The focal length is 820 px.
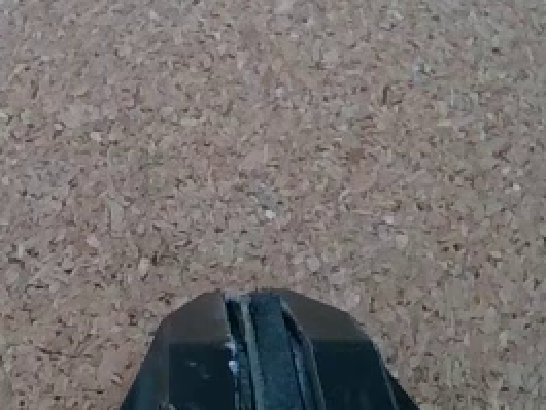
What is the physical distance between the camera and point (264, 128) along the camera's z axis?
0.427 ft

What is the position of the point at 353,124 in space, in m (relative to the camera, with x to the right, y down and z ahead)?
(0.012, -0.013, 0.132)

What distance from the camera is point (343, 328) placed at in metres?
0.086

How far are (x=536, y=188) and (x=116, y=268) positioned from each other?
2.56 inches

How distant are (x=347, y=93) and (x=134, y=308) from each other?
0.052 meters

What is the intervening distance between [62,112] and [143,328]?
0.136ft

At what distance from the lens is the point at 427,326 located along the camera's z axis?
0.372 ft

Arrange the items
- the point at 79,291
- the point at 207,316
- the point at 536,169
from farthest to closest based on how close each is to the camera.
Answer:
1. the point at 536,169
2. the point at 79,291
3. the point at 207,316

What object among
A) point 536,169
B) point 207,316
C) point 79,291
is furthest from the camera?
point 536,169

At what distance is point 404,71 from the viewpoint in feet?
0.461

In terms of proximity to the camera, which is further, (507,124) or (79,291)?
(507,124)

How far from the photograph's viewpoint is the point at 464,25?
14.9 cm

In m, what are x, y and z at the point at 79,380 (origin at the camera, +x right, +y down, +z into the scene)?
(-0.025, 0.023, 0.102)

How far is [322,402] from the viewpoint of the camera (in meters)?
0.071

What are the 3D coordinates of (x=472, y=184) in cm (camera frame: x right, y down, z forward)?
(3.0, -0.3, 12.8)

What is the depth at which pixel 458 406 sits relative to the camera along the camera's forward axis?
0.107 metres

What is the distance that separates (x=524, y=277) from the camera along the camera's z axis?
120 millimetres

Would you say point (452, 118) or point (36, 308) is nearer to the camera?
point (36, 308)

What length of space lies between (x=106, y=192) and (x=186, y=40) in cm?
3.5

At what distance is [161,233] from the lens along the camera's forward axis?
11.7 centimetres

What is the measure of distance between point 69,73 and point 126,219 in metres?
0.031

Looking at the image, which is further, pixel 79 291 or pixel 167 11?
pixel 167 11
